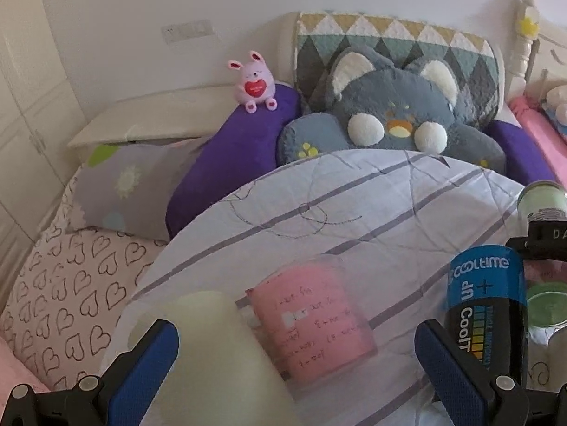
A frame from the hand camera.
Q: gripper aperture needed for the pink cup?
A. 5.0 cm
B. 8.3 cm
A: A
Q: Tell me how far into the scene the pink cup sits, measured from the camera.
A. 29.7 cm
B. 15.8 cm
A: B
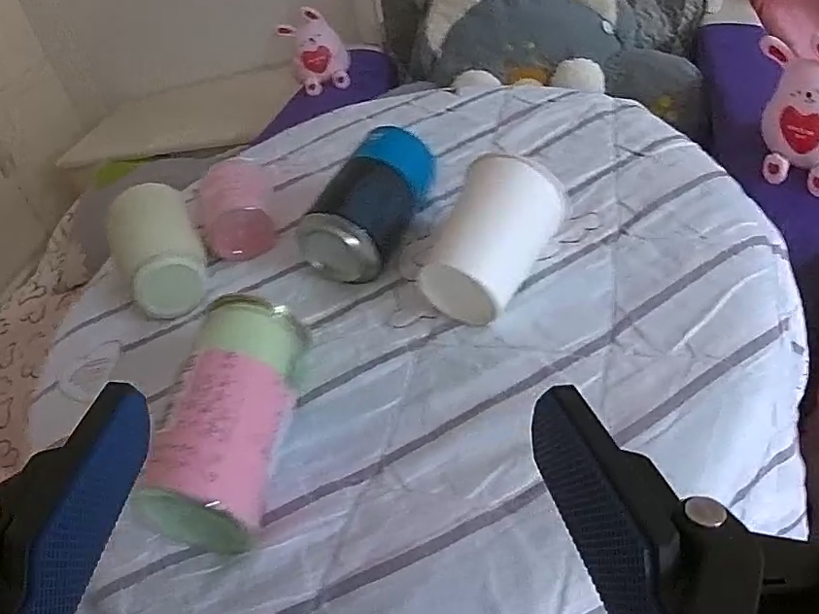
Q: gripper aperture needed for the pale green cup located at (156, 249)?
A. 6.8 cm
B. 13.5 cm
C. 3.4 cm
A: A
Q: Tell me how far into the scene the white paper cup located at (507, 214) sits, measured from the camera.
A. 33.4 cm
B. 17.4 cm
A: A
